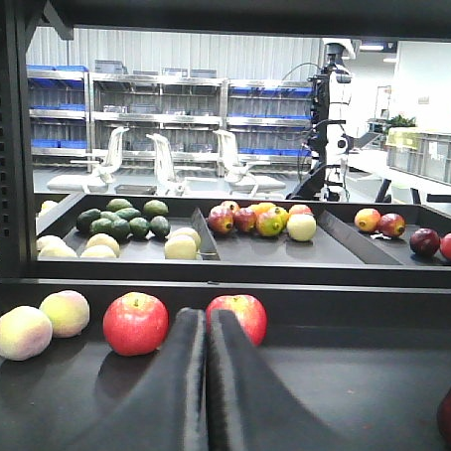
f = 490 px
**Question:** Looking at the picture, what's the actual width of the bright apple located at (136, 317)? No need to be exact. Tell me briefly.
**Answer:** About 10 centimetres.

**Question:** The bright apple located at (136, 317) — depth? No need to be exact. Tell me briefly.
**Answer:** About 71 centimetres.

